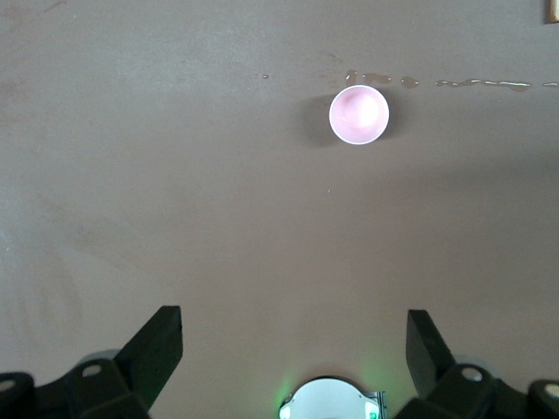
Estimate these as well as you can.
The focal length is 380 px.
Tell me the width of the pink cup at pixel (x=359, y=114) in the real world. Answer in millimetres. -> About 80 mm.
Looking at this photo, what's the depth of the pink cup at pixel (x=359, y=114), in millimetres? -> About 565 mm.
